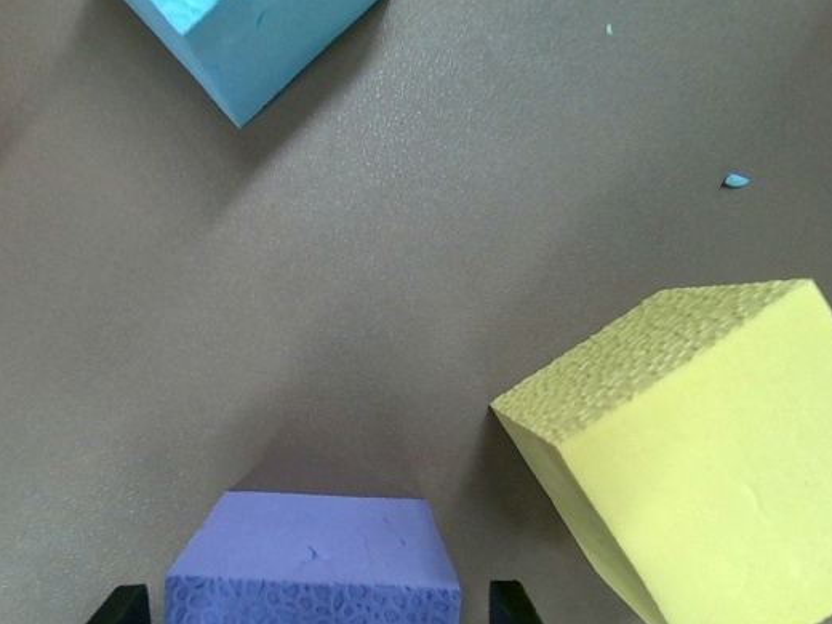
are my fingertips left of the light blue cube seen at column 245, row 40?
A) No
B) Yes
A
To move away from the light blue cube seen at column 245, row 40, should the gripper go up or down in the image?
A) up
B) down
B
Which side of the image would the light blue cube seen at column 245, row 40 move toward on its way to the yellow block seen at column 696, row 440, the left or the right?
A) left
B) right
B
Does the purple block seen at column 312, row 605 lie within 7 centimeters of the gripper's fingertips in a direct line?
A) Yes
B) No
A
